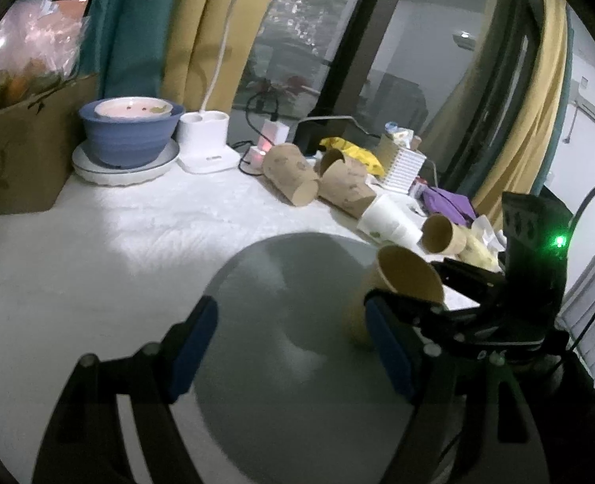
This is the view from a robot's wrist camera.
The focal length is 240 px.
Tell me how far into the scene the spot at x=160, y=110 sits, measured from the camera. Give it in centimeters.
29
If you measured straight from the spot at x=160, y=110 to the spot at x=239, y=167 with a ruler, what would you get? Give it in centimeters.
17
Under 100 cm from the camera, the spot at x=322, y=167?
yes
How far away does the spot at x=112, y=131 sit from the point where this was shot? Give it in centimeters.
20
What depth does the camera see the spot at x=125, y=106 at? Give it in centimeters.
27
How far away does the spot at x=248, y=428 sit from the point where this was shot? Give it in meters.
0.12
